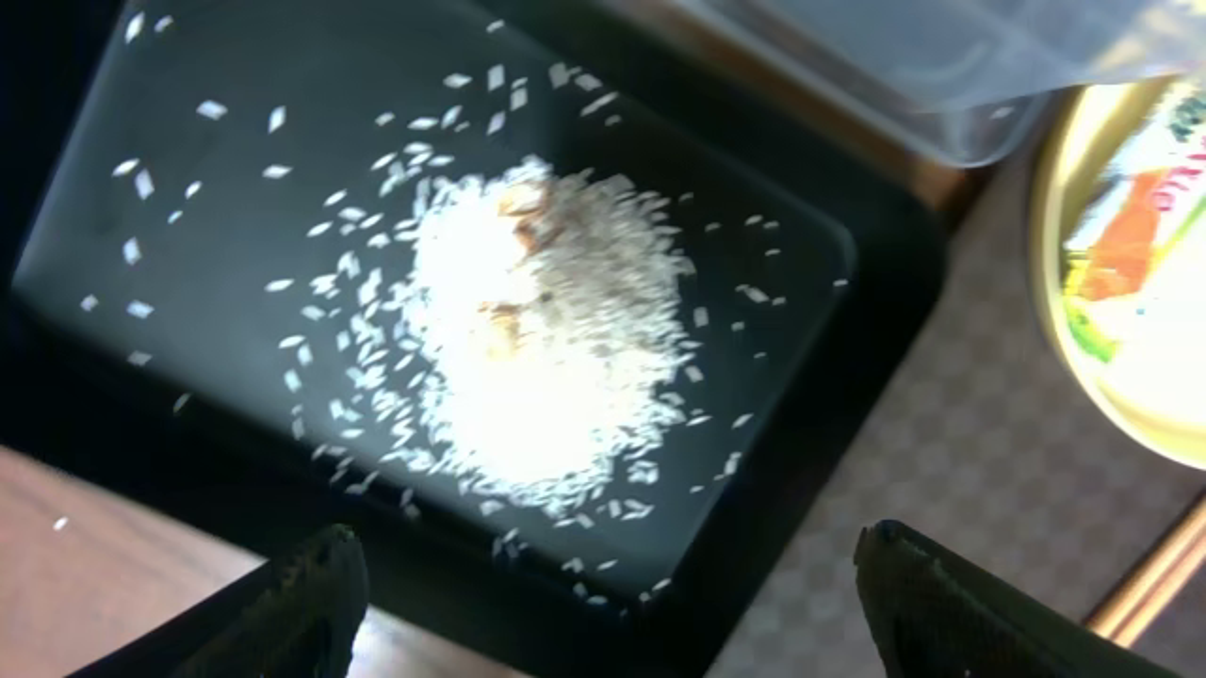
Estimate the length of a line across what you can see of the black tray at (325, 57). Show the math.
Physical span ≈ 26.2 cm
Edges: (77, 126), (831, 460)
Apparent span = √((831 − 77)² + (460 − 126)²) = 825 px
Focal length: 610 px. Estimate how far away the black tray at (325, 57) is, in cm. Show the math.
Distance from the camera = focal length × physical span / apparent span = 610 × 26.2 / 825 = 19.4 cm
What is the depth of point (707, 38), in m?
0.20
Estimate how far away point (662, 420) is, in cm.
22.2
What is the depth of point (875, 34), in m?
0.20
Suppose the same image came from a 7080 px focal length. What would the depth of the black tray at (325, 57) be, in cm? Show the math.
Distance from the camera = focal length × physical span / apparent span = 7080 × 26.2 / 825 = 224.8 cm
